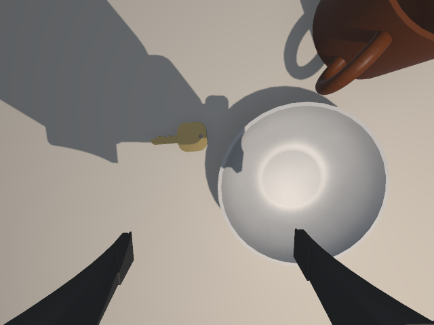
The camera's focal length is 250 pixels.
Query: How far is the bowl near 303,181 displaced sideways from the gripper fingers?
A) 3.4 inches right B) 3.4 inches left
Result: A
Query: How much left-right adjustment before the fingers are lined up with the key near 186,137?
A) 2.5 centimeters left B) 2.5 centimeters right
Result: A
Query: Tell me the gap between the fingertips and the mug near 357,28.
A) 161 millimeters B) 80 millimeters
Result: A
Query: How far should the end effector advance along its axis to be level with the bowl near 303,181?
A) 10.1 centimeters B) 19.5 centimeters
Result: A
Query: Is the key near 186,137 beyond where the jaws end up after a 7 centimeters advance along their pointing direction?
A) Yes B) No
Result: A
